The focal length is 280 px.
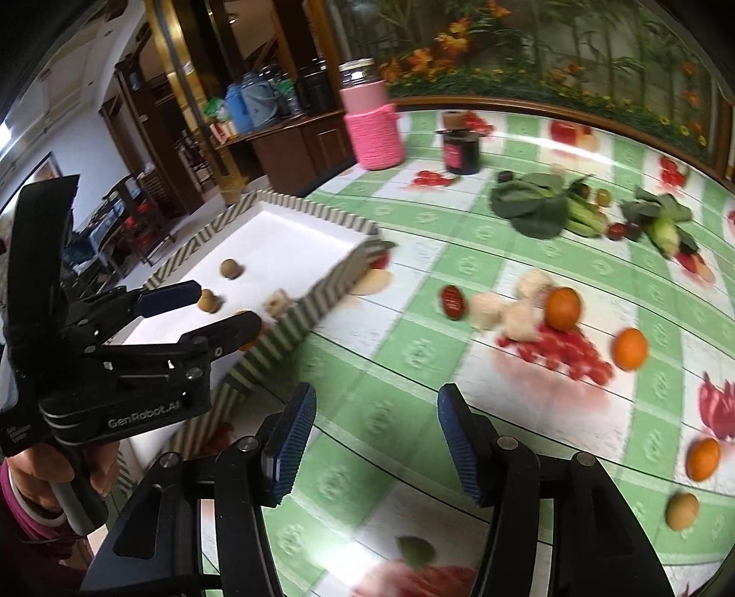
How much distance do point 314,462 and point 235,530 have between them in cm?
12.8

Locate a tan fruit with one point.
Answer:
[682,511]

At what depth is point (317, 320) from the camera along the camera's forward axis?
230mm

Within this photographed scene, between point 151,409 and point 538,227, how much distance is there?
1.074ft

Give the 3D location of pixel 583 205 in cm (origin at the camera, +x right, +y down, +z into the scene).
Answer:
(22.1, -11.8, 22.3)

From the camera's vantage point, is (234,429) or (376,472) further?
(234,429)

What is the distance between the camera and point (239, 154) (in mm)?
1617

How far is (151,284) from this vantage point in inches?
10.80

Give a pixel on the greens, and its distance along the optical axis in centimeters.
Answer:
(533, 207), 24.0 centimeters

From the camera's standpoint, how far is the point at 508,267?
0.747 feet

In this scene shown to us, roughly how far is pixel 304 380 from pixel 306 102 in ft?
4.848

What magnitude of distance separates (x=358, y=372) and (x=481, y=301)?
0.101 metres

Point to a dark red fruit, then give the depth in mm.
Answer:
(453,302), 201 mm

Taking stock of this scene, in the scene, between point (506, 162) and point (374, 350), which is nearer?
point (374, 350)

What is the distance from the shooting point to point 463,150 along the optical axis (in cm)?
32.3

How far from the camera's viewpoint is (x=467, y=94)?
0.850 metres

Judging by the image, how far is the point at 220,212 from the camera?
2.555 meters

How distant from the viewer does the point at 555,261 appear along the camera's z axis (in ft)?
0.721

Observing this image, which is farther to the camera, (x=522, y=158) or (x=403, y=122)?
(x=403, y=122)

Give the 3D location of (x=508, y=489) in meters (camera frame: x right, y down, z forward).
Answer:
(0.034, 0.044, 0.056)
